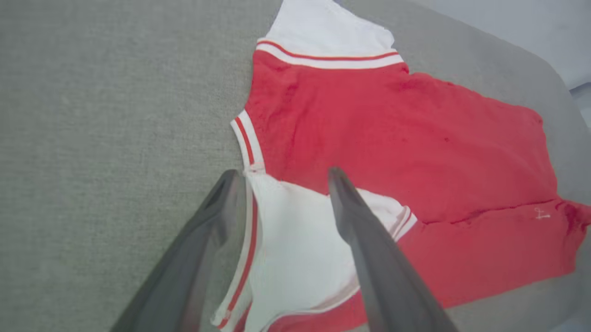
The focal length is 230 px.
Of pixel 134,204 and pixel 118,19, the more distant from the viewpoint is pixel 118,19.
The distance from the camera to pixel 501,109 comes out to 31.0 cm.
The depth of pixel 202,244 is 6.8 cm.
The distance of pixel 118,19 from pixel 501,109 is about 46.5 cm.
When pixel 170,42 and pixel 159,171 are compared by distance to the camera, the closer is pixel 159,171.
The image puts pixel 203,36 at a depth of 20.9 cm.
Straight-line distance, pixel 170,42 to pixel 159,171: 11.8 cm.
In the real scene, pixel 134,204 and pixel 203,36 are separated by 15.7 cm, point to point.
